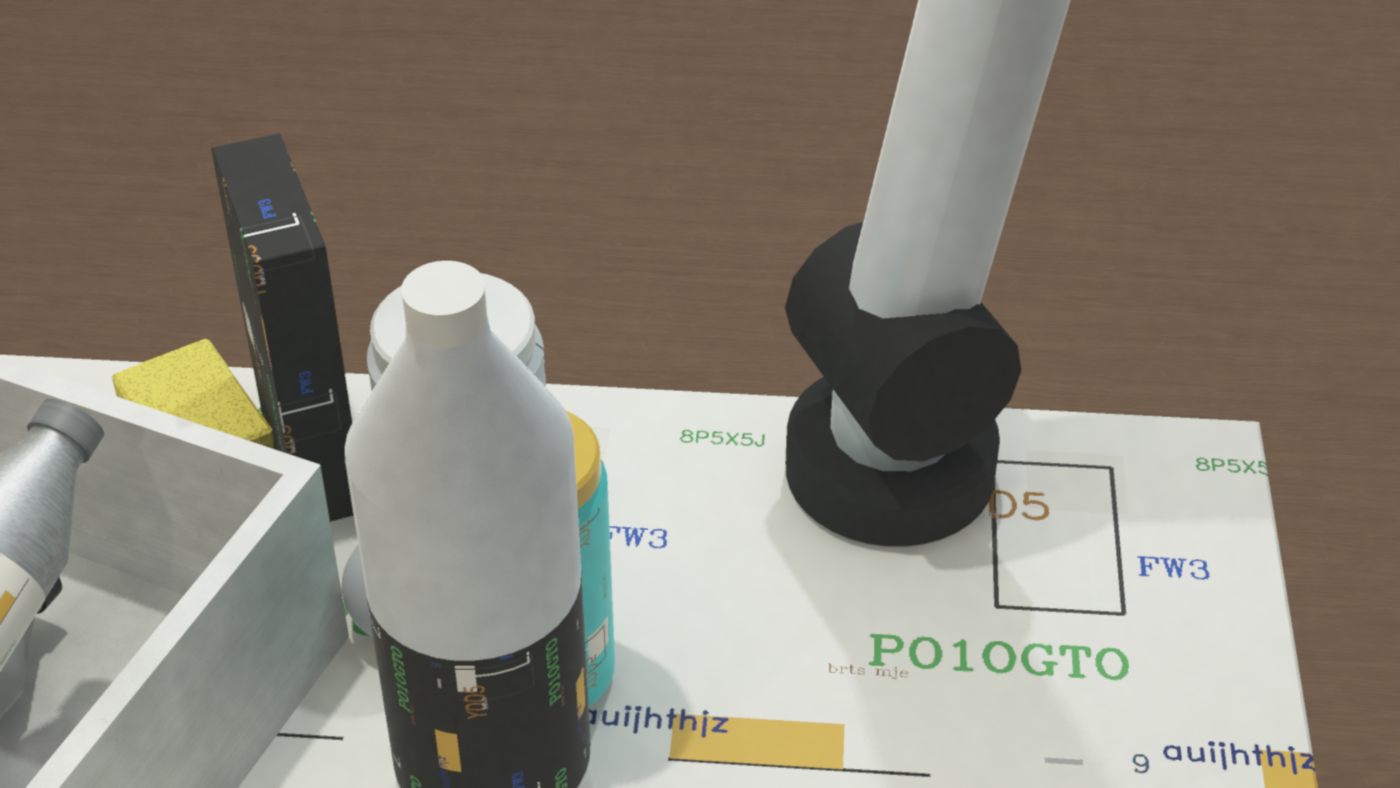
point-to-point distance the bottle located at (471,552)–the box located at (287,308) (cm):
25.4
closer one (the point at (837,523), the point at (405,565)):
point at (405,565)
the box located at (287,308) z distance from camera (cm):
101.9
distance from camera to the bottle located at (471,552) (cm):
81.2
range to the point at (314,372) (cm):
105.1
